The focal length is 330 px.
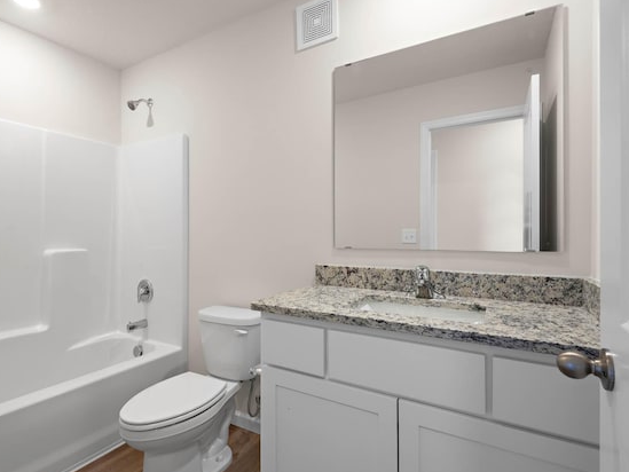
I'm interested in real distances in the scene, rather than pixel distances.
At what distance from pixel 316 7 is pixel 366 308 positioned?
1529 mm

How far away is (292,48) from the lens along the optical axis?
1812mm

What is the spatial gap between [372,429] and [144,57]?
8.92 ft

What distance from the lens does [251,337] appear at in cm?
176

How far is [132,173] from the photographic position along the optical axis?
2.38m

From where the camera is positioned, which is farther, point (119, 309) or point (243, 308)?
point (119, 309)

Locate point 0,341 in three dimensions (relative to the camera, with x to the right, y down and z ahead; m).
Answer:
(-1.81, 0.61, 1.79)

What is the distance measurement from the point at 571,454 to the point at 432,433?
32 centimetres

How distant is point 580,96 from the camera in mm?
1278

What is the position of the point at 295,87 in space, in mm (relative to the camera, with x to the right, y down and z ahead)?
(-110, -808, 1808)

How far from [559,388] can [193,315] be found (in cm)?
195

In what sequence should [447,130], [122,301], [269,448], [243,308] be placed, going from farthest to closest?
[122,301], [243,308], [447,130], [269,448]

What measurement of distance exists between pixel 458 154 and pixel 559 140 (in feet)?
1.12

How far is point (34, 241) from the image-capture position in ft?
6.46

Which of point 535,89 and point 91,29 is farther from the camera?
point 91,29

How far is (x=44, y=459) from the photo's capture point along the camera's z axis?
145cm

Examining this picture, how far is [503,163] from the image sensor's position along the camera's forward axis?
1397mm

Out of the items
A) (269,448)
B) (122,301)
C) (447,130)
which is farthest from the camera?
(122,301)

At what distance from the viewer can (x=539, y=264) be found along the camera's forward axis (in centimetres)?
136

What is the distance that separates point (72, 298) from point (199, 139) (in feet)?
4.51

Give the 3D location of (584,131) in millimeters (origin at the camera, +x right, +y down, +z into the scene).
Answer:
(977, -380, 1269)

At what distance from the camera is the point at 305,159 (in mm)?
1782

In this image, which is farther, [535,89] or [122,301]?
[122,301]
